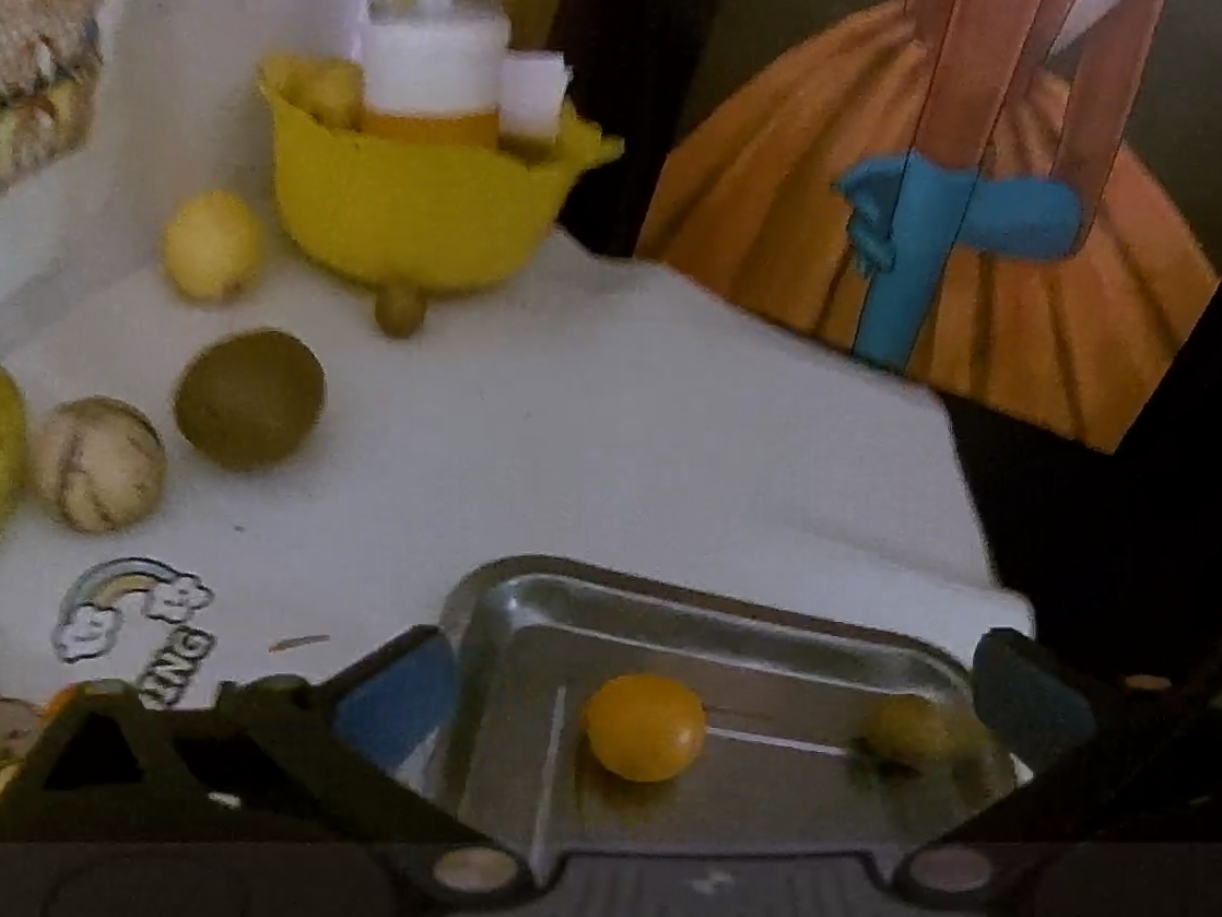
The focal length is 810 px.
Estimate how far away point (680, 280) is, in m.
0.571
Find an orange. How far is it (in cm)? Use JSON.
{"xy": [642, 722], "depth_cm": 22.3}
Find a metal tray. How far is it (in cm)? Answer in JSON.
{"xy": [539, 634], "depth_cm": 26.9}
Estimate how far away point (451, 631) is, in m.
0.243
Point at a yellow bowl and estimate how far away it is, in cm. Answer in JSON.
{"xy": [435, 214], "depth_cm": 37.9}
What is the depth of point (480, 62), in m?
0.382
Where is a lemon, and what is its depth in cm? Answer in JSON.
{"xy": [211, 249], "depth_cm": 33.2}
